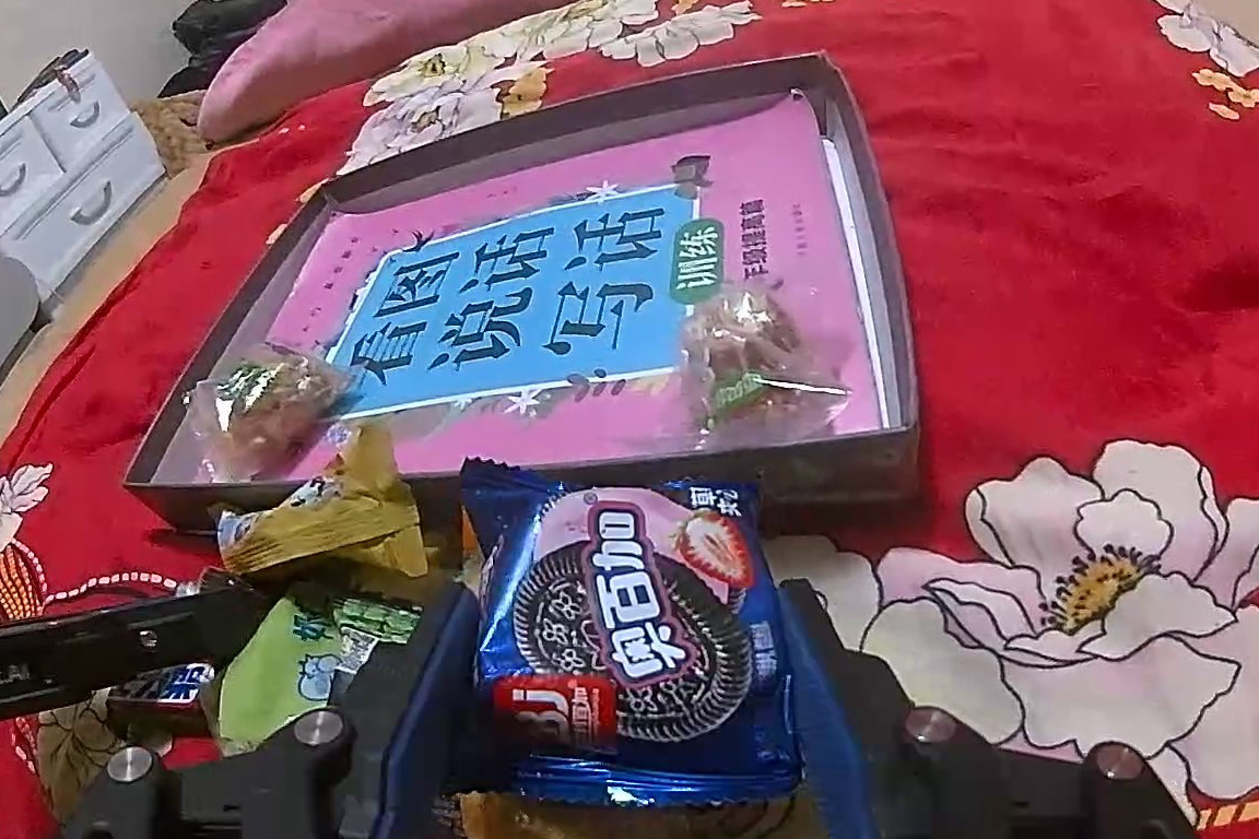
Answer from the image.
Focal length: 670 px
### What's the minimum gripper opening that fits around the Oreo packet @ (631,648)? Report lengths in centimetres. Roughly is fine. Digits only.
5

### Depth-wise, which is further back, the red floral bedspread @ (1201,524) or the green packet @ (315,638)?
green packet

